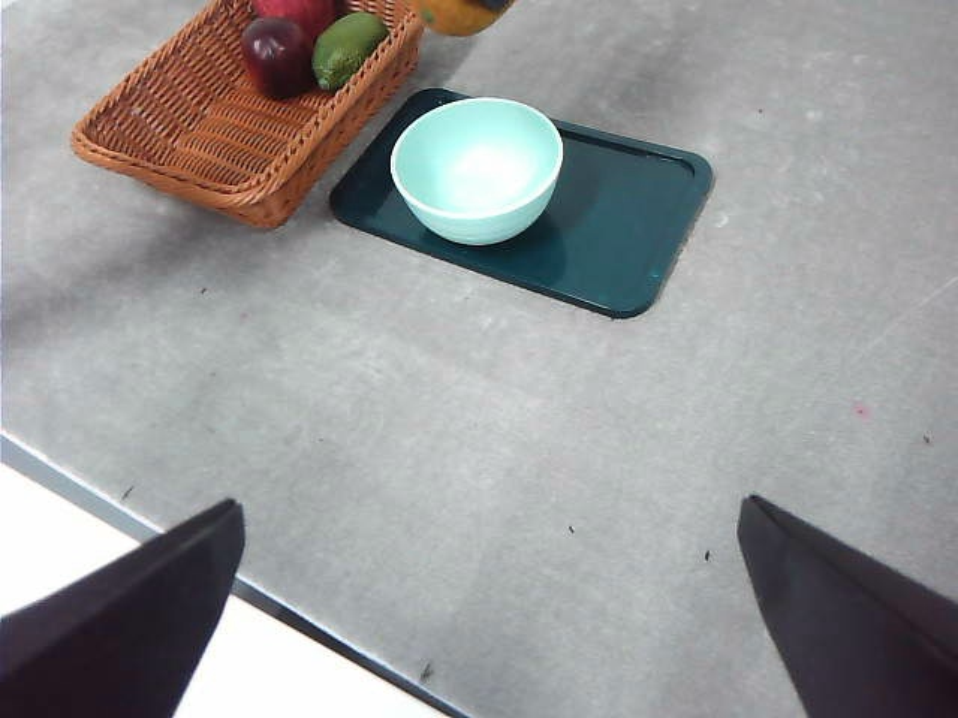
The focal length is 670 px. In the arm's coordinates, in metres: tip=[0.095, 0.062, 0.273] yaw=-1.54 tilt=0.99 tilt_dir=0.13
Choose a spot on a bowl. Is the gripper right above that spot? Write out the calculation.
Bowl: at (473, 168)
Spot straight below the gripper: below the picture
Offset right in the picture: about -0.049 m
Offset up in the picture: about 0.370 m
Picture right, in the arm's axes = (cos(yaw), sin(yaw)) = (cos(-1.54), sin(-1.54)) = (0.031, -1.000)
Picture up, in the arm's axes = (-sin(yaw), cos(yaw)) = (1.000, 0.031)
Move = offset right * picture right + offset up * picture up = -0.049 * (0.031, -1.000) + 0.370 * (1.000, 0.031) = (0.368, 0.060) m
Goal = tip + move = (0.095, 0.062) + (0.368, 0.060) = (0.463, 0.122) m
Distance to move = sqrt(0.368^2 + 0.060^2) = 0.373 m
Lined up (within 0.02 m)? 0.373 >= 0.02, so no
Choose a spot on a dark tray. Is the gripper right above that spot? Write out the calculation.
Dark tray: at (600, 250)
Spot straight below the gripper: below the picture
Offset right in the picture: about 0.042 m
Offset up in the picture: about 0.297 m
Picture right, in the arm's axes = (cos(yaw), sin(yaw)) = (cos(-1.54), sin(-1.54)) = (0.031, -1.000)
Picture up, in the arm's axes = (-sin(yaw), cos(yaw)) = (1.000, 0.031)
Move = offset right * picture right + offset up * picture up = 0.042 * (0.031, -1.000) + 0.297 * (1.000, 0.031) = (0.298, -0.033) m
Goal = tip + move = (0.095, 0.062) + (0.298, -0.033) = (0.393, 0.029) m
Distance to move = sqrt(0.298^2 + (-0.033)^2) = 0.300 m
Lined up (within 0.02 m)? 0.300 >= 0.02, so no
